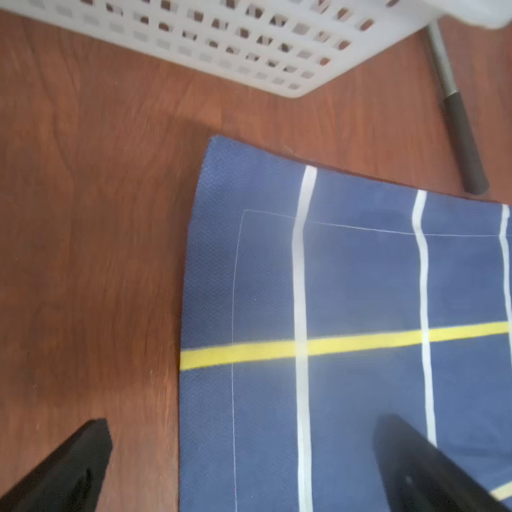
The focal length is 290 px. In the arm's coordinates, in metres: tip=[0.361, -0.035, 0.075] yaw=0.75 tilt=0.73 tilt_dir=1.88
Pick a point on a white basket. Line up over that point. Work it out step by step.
White basket: at (272, 45)
Where the gripper would land: (207, 379)
Gap right in the picture ≈ 0.017 m
Gap up in the picture ≈ 0.150 m
Picture right, in the arm's axes = (cos(yaw), sin(yaw)) = (cos(0.75), sin(0.75)) = (0.732, 0.682)
Picture up, in the arm's axes = (-sin(yaw), cos(yaw)) = (-0.682, 0.732)
Move = gap right · picture right + gap up · picture up = 0.017 · (0.732, 0.682) + 0.150 · (-0.682, 0.732) = (-0.090, 0.121) m
Goal = tip + move = (0.361, -0.035) + (-0.090, 0.121) = (0.271, 0.086) m
Distance to move = √((-0.090)² + 0.121²) = 0.151 m
Already lined up (within 0.02 m)? 0.151 ≥ 0.02, so no
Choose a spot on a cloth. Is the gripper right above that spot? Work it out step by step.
Cloth: at (463, 299)
Where the gripper would land: (207, 379)
Gap right in the picture ≈ 0.206 m
Gap up in the picture ≈ 0.041 m
Picture right, in the arm's axes = (cos(yaw), sin(yaw)) = (cos(0.75), sin(0.75)) = (0.732, 0.682)
Picture up, in the arm's axes = (-sin(yaw), cos(yaw)) = (-0.682, 0.732)
Move = gap right · picture right + gap up · picture up = 0.206 · (0.732, 0.682) + 0.041 · (-0.682, 0.732) = (0.123, 0.171) m
Goal = tip + move = (0.361, -0.035) + (0.123, 0.171) = (0.484, 0.136) m
Distance to move = √(0.123² + 0.171²) = 0.211 m
Lined up (within 0.02 m)? 0.211 ≥ 0.02, so no
